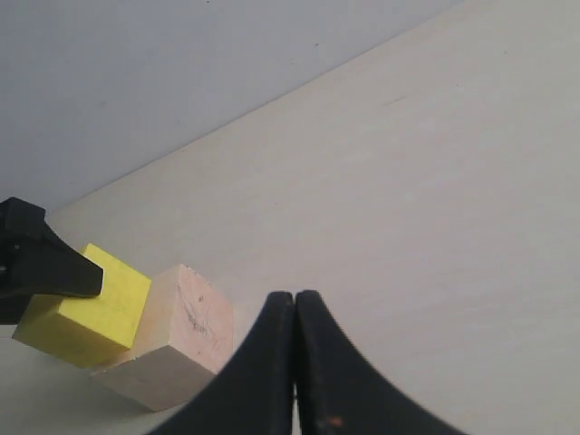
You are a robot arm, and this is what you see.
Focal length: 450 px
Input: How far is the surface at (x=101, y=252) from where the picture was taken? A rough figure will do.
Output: 35 cm
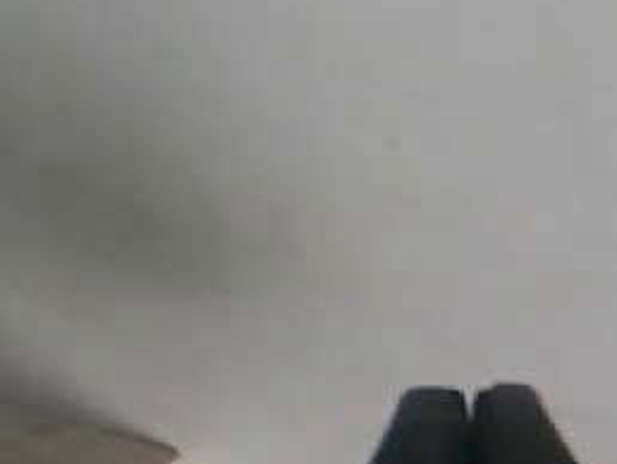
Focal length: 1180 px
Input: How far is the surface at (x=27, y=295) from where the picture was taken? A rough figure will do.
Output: 18 cm
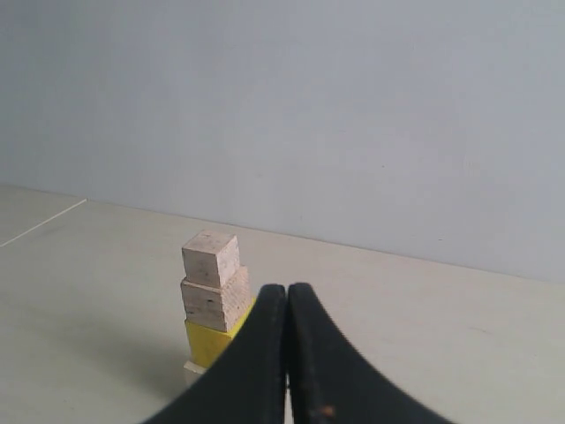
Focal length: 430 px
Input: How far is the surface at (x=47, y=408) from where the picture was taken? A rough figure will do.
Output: 54 cm
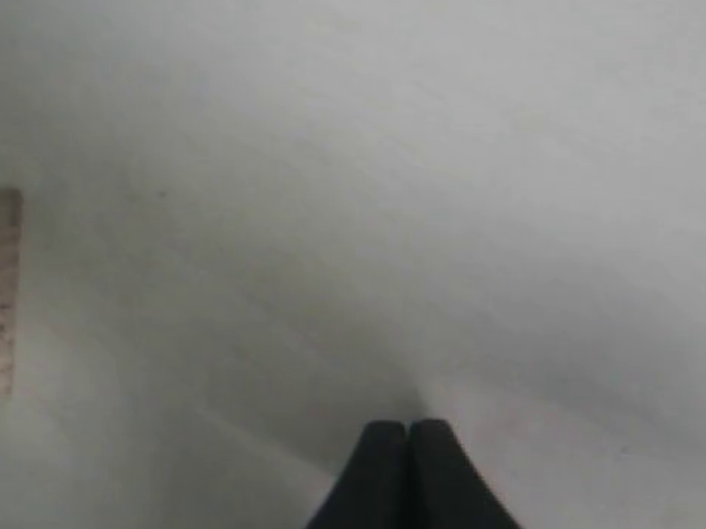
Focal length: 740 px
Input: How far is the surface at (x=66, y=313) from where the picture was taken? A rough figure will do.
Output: 17 cm
